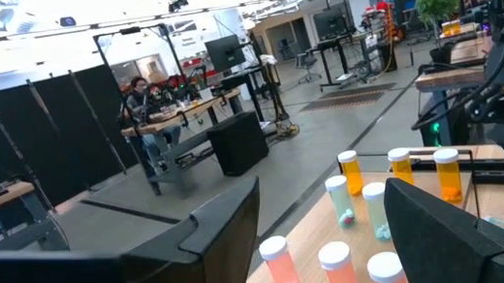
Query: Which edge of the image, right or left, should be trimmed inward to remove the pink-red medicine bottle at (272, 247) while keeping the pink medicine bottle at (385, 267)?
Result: left
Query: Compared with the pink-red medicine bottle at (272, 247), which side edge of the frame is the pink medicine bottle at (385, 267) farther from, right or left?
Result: left
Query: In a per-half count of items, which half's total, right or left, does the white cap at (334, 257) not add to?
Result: left
